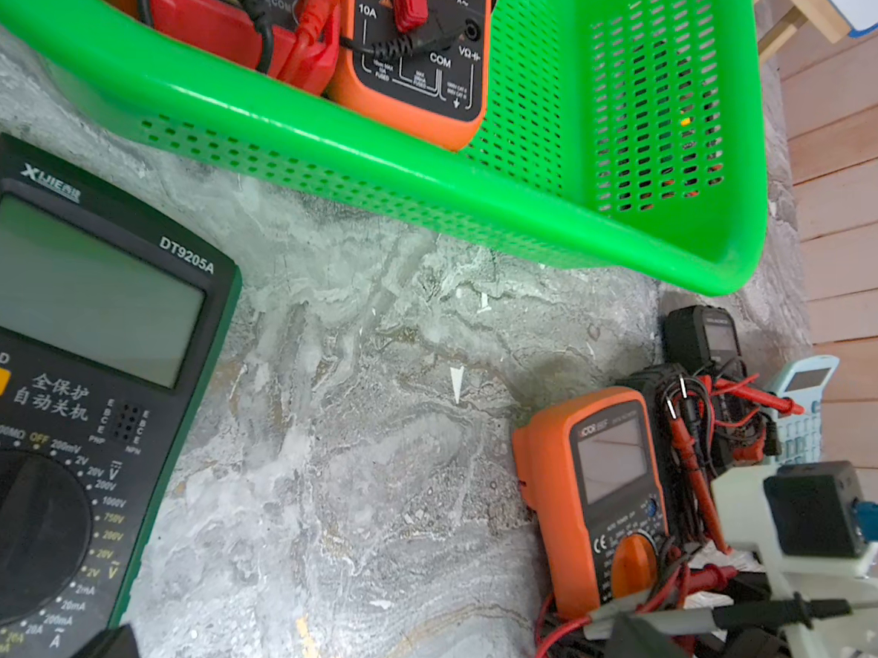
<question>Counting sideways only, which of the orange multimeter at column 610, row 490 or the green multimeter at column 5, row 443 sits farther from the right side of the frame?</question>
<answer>the green multimeter</answer>
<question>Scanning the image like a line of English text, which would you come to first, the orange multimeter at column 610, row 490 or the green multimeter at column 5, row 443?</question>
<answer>the green multimeter</answer>
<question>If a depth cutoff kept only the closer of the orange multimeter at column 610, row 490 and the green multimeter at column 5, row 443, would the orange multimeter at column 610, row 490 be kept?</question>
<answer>no</answer>
